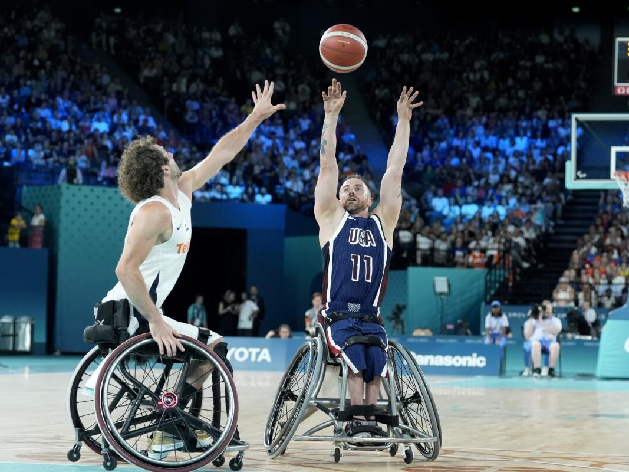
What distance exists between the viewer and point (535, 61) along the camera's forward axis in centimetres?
3179

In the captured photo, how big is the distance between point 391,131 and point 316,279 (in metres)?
6.03

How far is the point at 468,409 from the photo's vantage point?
38.6 feet

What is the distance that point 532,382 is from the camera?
710 inches

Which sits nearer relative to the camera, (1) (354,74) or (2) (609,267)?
(2) (609,267)

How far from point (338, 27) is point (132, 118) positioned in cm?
1879

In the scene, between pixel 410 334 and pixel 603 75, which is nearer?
pixel 410 334

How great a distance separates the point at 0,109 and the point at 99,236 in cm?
413

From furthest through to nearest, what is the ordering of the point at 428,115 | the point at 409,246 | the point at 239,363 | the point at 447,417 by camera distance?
1. the point at 428,115
2. the point at 409,246
3. the point at 239,363
4. the point at 447,417

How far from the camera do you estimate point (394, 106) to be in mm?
30890

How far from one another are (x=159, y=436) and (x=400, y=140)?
9.44ft

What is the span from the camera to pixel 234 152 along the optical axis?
6.94 m

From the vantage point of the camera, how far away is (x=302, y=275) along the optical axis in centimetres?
2726

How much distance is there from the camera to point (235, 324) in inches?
960

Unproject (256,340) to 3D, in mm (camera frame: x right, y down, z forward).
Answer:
(-1196, 2154, 20572)

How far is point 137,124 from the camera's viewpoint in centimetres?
2686

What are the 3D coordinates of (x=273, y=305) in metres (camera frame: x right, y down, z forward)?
(-1.10, 1.85, 26.49)

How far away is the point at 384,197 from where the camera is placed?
7.22 m

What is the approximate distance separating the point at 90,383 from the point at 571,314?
53.8ft

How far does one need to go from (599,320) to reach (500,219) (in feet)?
15.9

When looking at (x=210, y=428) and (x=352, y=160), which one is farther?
(x=352, y=160)

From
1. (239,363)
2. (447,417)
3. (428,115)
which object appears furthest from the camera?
(428,115)

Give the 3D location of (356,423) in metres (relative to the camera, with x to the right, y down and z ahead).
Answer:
(0.28, 1.24, 6.57)
